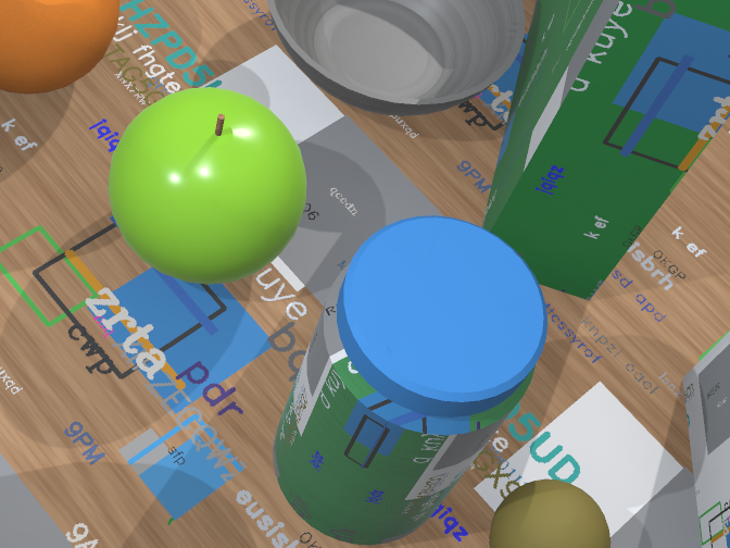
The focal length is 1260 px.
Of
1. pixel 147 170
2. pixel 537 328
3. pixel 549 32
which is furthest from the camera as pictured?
pixel 549 32

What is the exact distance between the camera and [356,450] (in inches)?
15.56

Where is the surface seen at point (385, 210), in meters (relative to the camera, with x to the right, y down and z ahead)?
(0.009, -0.027, 0.544)

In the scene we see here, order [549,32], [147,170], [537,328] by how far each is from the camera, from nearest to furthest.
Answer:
[537,328], [147,170], [549,32]

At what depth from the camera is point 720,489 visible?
48.5 cm

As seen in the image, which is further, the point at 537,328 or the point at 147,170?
the point at 147,170

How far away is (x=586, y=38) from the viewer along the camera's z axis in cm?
43.9

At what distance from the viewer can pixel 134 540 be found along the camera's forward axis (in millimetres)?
450

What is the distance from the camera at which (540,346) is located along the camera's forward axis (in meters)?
0.372

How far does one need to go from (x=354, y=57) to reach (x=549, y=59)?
104 mm

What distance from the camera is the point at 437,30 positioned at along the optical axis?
0.595 m

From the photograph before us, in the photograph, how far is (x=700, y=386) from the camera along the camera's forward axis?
0.514 meters

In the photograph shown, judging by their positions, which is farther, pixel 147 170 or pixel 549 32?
pixel 549 32

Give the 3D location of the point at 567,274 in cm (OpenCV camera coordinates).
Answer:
(8.5, 0.0, 52.9)

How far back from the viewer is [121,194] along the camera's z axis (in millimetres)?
465

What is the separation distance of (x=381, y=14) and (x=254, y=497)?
24.6 cm

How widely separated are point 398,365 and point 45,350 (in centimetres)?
17.9

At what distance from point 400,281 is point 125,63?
0.235 m

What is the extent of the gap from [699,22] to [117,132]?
0.826ft

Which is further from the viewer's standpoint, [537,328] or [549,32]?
[549,32]

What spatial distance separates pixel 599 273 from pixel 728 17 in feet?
0.500

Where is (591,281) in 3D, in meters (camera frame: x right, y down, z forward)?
(0.095, 0.003, 0.529)

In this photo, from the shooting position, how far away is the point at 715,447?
1.622ft
